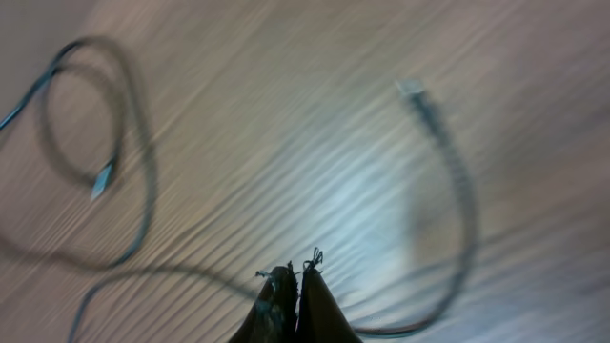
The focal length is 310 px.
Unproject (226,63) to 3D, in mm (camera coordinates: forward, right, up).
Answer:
(257, -63, 89)

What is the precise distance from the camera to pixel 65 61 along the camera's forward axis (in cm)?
33.6

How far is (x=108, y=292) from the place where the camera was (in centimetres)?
31.1

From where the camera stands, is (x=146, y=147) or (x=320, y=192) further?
(x=146, y=147)

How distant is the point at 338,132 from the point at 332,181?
3.5 cm

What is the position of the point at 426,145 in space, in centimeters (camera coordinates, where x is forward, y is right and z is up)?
(20.0, 8.0, 1.6)

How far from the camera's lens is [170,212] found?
0.28 m

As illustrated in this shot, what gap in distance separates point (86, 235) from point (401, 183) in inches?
12.70

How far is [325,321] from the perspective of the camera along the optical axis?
0.201ft

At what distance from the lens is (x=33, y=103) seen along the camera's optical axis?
35.8cm

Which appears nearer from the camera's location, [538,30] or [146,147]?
[538,30]

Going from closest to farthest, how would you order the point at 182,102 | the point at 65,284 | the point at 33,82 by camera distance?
the point at 182,102
the point at 65,284
the point at 33,82

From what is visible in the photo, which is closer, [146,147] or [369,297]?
[369,297]

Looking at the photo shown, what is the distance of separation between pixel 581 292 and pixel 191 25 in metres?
0.34

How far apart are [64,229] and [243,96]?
0.26 m

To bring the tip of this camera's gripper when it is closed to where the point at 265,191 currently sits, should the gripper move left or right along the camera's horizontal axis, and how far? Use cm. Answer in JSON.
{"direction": "left", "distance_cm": 2.9}

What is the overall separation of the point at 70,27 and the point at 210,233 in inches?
11.05

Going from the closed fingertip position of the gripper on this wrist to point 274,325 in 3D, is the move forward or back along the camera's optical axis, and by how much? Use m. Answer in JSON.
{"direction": "back", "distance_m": 0.035}

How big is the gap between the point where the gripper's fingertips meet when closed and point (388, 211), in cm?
12.8

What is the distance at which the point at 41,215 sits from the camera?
13.87 inches

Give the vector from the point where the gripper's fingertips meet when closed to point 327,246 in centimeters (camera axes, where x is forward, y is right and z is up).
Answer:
(13.0, 1.8, -2.1)

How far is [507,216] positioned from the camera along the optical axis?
18.3 centimetres

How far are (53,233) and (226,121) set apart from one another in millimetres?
258

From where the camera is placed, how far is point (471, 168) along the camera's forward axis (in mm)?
190

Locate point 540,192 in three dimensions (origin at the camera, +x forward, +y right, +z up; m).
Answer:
(0.177, 0.138, -0.013)

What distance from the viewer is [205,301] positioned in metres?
0.27

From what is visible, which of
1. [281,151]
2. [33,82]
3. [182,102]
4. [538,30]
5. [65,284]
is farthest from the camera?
[33,82]
